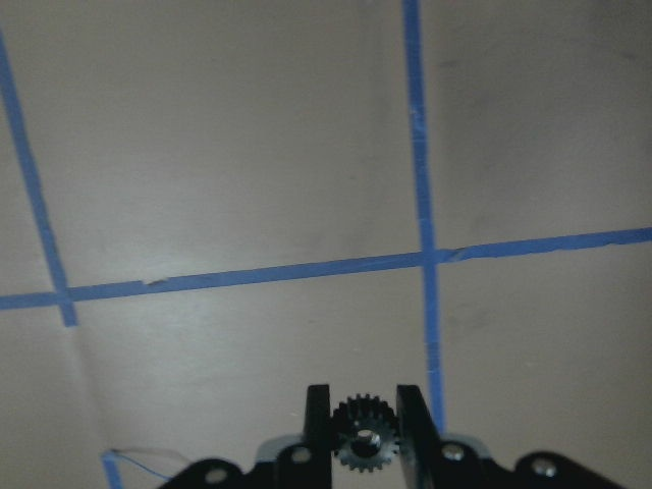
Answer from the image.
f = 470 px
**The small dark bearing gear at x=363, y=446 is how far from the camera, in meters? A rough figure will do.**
0.13 meters

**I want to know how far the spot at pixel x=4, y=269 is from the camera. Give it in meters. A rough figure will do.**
0.31 meters

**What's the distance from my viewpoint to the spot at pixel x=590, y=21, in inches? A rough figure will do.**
11 inches

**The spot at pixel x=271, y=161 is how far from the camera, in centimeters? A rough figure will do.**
30 centimeters

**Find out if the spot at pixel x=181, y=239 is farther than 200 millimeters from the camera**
Yes

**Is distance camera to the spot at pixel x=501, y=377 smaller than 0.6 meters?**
Yes

